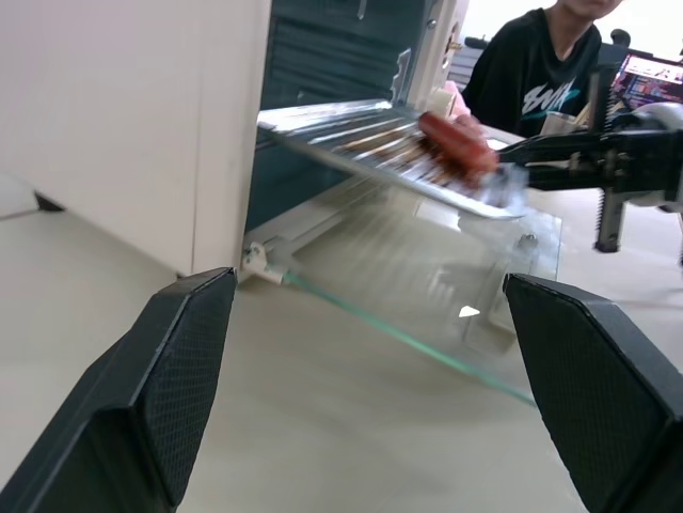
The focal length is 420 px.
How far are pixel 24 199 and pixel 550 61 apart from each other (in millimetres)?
1092

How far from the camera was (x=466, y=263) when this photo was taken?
1.060 ft

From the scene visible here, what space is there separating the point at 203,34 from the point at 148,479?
159 millimetres

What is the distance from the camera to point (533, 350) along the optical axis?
8.8cm

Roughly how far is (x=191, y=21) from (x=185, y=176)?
0.07 meters

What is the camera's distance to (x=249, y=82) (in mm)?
165

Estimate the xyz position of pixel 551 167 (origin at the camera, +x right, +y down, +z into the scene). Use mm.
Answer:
(146, -63, 290)

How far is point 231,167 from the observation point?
0.609 feet

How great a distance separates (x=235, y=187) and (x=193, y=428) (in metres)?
0.13

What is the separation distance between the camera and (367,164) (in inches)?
6.83

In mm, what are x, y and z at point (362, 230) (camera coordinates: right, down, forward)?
(17, -22, 336)

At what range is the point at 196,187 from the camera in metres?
0.20

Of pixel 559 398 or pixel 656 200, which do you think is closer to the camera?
pixel 559 398

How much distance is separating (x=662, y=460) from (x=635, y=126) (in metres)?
0.28

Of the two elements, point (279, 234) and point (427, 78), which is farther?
point (427, 78)

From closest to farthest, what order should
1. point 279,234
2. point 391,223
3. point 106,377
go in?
point 106,377 → point 279,234 → point 391,223

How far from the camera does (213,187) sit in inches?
7.63

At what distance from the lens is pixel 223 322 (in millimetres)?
93

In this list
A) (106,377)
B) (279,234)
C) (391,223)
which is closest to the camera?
(106,377)

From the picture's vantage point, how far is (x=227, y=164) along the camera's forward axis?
0.609ft

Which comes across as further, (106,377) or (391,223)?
(391,223)

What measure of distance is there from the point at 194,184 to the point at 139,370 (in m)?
0.15

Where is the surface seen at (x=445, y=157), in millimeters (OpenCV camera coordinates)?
(59, -57, 237)
